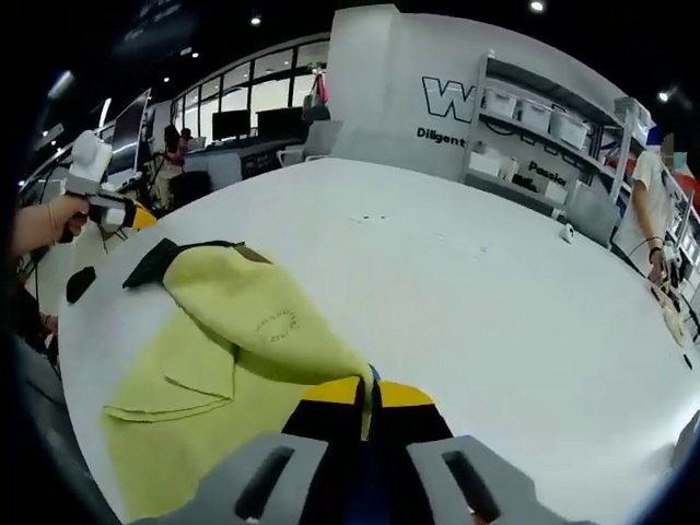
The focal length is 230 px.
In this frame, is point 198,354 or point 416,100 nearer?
point 198,354

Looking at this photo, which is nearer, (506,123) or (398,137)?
(506,123)

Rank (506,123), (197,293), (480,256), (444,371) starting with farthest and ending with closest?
(506,123) → (480,256) → (197,293) → (444,371)

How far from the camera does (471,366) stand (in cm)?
19.2

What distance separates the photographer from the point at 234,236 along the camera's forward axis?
345 mm

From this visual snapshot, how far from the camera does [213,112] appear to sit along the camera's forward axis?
3.107 meters

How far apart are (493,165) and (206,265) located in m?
2.046

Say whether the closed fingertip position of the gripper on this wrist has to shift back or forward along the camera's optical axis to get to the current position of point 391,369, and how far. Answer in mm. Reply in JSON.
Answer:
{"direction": "forward", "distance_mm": 61}

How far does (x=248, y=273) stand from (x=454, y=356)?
221 millimetres

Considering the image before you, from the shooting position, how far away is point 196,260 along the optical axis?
0.216 m

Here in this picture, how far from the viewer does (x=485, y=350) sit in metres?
0.208

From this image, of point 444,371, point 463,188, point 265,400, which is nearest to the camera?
point 265,400

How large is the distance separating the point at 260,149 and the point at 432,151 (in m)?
1.779

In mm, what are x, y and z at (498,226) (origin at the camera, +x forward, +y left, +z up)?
(500, -337, 118)

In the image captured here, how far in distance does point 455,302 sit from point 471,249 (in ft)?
0.528

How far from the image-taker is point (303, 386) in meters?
0.164

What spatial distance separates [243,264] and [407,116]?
258.0 cm

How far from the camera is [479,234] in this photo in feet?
1.447

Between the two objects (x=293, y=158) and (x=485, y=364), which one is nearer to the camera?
(x=485, y=364)

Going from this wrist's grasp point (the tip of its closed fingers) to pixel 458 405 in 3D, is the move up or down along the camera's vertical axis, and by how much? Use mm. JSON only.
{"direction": "down", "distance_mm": 56}

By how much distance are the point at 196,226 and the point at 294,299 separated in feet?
1.193

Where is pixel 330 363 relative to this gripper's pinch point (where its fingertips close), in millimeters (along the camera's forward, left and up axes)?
(6, 32, 0)

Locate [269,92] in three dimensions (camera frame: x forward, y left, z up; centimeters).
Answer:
(270.0, 156.7, 301.6)

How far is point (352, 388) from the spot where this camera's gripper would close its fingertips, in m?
0.038

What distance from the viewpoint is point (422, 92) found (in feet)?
6.082

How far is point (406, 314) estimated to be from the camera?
0.244 meters

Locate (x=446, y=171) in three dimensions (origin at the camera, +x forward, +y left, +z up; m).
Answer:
(2.240, -0.910, 1.128)
